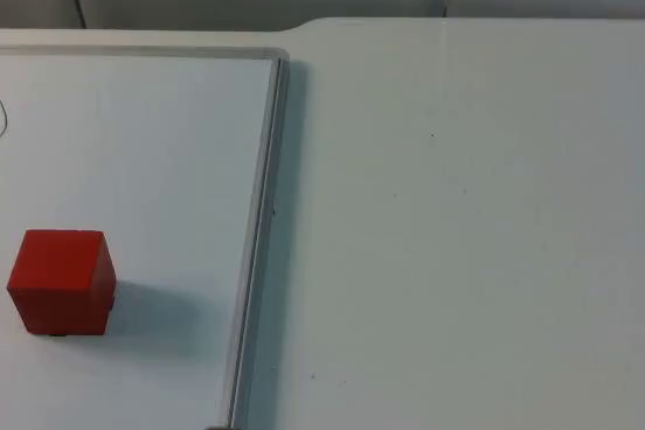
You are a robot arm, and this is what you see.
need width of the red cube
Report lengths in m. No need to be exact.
approximately 0.07 m
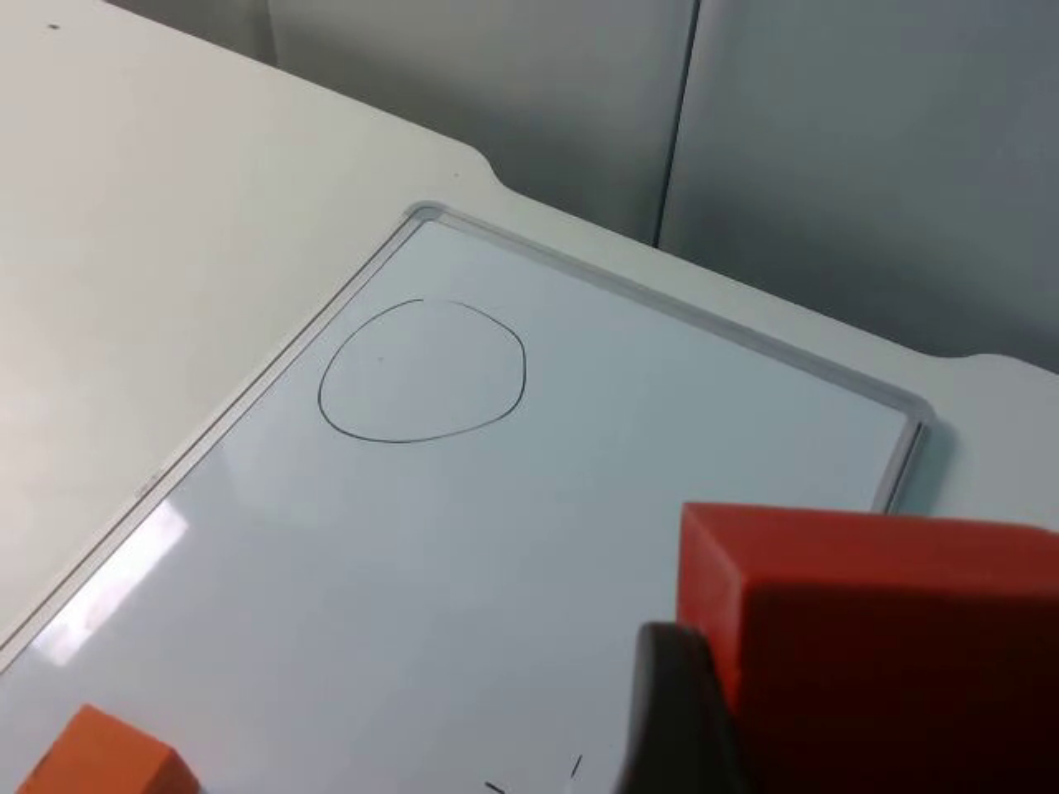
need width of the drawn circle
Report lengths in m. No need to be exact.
approximately 0.13 m
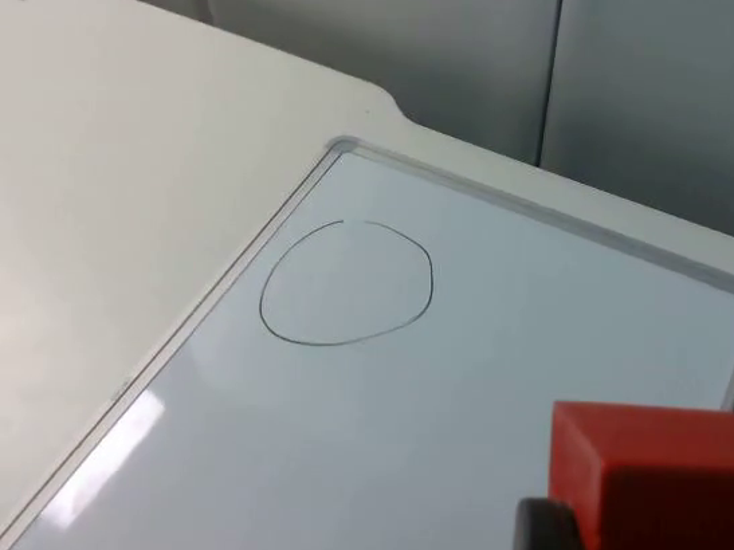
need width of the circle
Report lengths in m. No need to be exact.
approximately 0.13 m
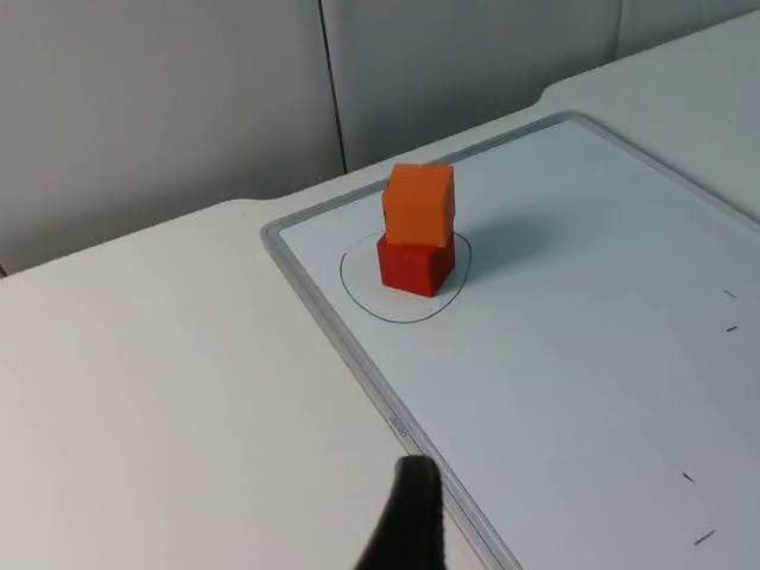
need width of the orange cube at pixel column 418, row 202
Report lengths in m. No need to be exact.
approximately 0.06 m
